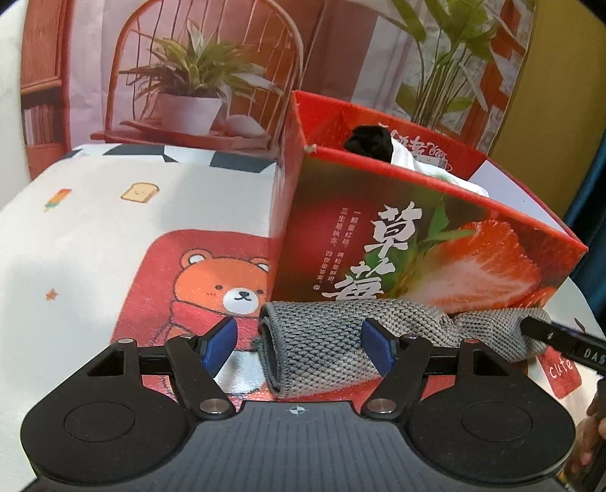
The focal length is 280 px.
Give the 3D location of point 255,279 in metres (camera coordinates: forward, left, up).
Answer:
(0.234, 0.035, -0.022)

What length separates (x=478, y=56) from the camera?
0.423 m

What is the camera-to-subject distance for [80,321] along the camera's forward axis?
0.156 m

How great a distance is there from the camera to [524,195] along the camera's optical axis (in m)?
0.270

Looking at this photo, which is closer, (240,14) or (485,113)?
(240,14)

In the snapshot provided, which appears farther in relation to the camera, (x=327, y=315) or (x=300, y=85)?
(x=300, y=85)

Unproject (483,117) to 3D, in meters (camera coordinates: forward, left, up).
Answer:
(0.522, -0.454, 0.333)

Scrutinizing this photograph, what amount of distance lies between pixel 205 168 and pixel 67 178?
210 millimetres

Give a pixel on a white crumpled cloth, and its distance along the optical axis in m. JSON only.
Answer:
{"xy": [409, 157], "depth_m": 0.220}

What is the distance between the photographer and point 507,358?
19.0cm

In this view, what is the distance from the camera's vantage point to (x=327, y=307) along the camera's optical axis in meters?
0.169

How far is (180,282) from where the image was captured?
0.211m

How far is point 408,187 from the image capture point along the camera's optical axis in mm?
138

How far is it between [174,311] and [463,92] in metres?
0.689

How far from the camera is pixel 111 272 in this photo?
0.198 m

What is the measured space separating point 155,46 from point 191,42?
0.258 feet

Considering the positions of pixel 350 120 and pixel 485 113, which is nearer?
pixel 350 120

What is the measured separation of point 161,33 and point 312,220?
563mm
